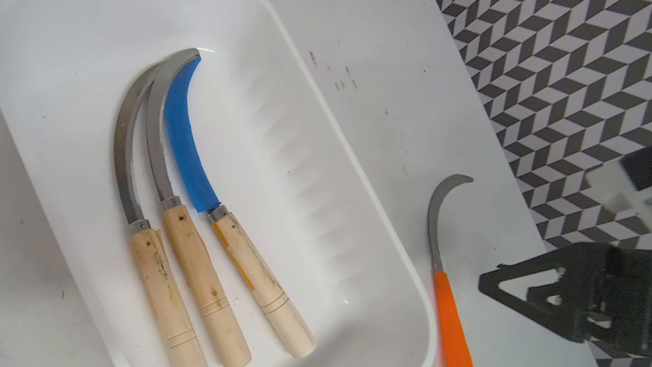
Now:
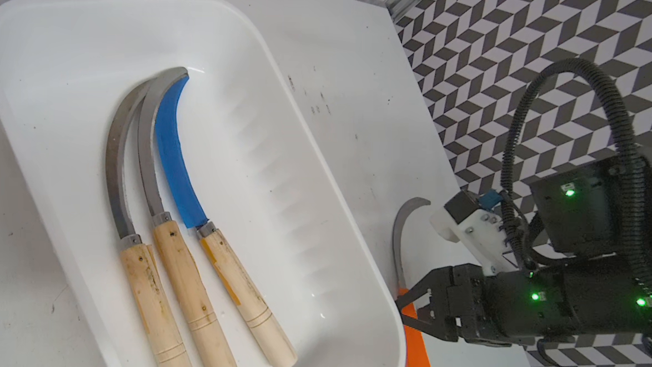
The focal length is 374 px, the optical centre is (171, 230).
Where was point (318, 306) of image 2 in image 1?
[341, 291]
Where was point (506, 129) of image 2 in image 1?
[564, 94]
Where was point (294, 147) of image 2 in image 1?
[311, 124]
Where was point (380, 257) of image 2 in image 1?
[411, 239]
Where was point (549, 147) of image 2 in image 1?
[616, 111]
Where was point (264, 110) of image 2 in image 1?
[280, 87]
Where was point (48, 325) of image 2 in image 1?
[58, 310]
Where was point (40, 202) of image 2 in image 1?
[39, 187]
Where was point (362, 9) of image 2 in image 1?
out of view
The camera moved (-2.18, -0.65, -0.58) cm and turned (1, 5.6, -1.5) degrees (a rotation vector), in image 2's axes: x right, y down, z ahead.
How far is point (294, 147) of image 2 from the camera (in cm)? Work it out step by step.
Same point in image 1: (311, 124)
Lens distortion: small
With the camera's turn undone = (311, 124) rotated by (-1, -5.6, 1.5) degrees = (273, 137)
Parallax in x = 273 - 294 = -21 px
Pixels from centre = 273 - 171 = 102 px
Depth = (focal length * move right - pixels from centre * move ahead) / parallax = (374 * (-2.18) - 102 * (-0.58)) / (-21) = (-815.32 - (-59.16)) / (-21) = -756.16 / (-21) = 36.0 cm
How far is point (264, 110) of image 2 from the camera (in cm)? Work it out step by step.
Same point in image 1: (280, 87)
Lens distortion: small, but non-square pixels can throw off triangulation
Estimated depth: about 37.8 cm
